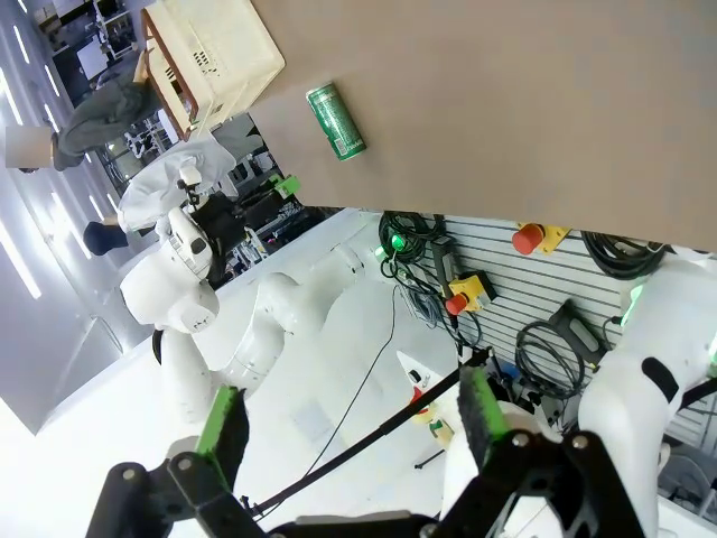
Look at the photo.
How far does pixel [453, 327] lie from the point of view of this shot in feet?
The camera is 3.6 ft from pixel [453, 327].
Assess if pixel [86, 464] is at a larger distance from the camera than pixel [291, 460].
No.
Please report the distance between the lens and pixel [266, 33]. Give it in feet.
Approximately 2.3 ft.
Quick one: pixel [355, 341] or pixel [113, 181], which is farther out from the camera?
Pixel [113, 181].
